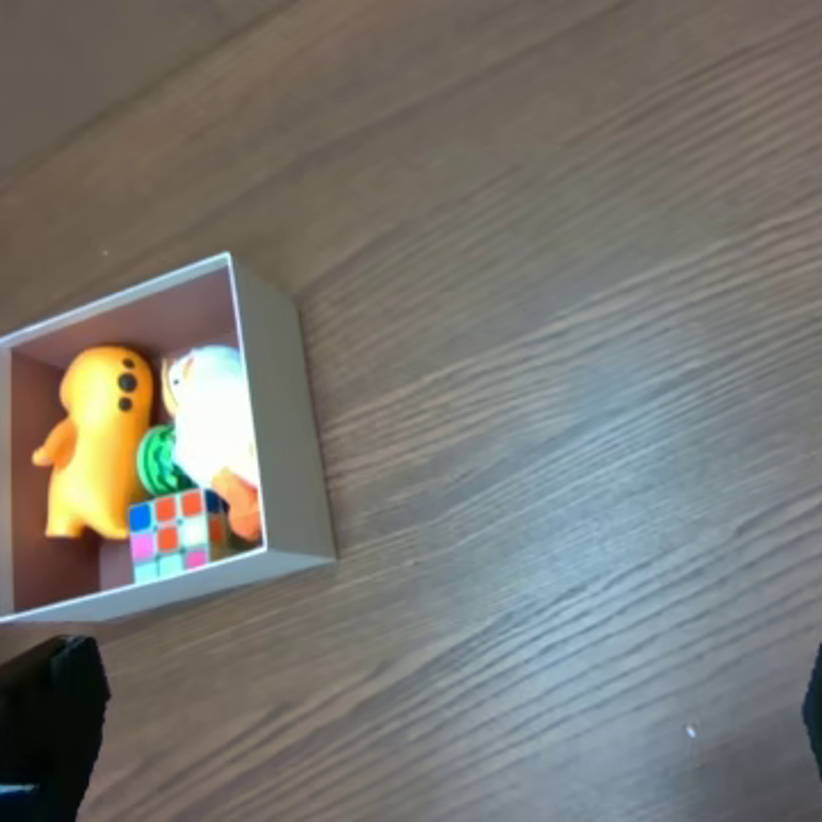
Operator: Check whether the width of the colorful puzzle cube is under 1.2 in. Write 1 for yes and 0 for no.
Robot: 0
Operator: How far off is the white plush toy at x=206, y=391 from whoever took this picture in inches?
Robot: 18.5
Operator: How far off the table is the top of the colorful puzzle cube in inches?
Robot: 2.3
